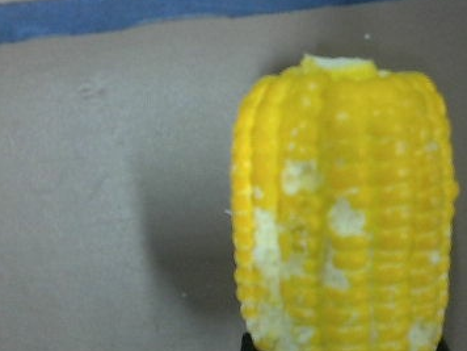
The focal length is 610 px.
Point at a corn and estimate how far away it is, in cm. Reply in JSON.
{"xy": [344, 187], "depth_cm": 12.1}
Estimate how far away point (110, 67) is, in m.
0.159
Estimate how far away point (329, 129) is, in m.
0.122
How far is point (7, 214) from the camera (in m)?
0.164
